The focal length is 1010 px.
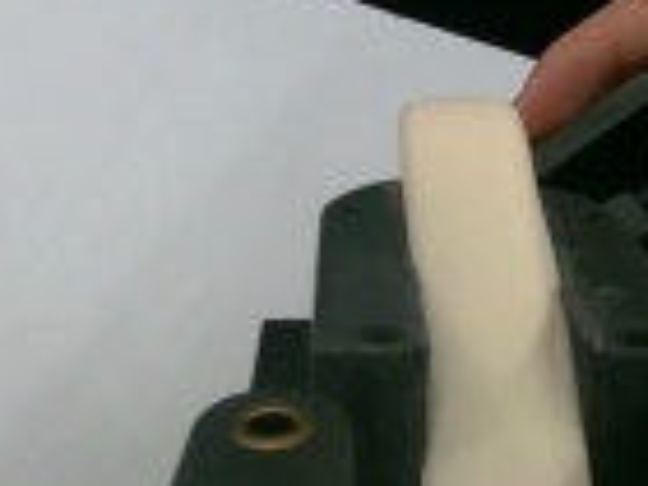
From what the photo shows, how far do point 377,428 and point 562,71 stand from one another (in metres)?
0.171

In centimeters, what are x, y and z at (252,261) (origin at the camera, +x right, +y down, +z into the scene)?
(-2.5, 0.6, 36.1)

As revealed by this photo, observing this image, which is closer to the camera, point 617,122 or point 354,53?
point 617,122

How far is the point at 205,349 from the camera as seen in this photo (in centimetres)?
33.0

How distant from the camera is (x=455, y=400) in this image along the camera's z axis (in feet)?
0.283

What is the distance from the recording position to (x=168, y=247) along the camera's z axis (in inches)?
14.19

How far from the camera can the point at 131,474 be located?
29.5 centimetres

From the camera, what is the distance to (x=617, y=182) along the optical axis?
0.639ft

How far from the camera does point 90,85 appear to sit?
0.420 m

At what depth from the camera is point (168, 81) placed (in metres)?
0.430

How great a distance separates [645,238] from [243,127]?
0.823 ft

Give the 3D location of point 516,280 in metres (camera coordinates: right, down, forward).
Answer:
(0.018, 0.003, 0.094)

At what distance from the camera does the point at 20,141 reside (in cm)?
39.1

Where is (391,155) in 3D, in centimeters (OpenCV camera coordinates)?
(2.8, -3.7, 41.3)

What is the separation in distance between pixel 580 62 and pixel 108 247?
7.45 inches

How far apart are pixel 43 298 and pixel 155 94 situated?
0.119 m

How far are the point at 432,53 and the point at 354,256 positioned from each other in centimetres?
38.5

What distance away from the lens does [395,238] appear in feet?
0.339

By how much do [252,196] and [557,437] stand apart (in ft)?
1.011
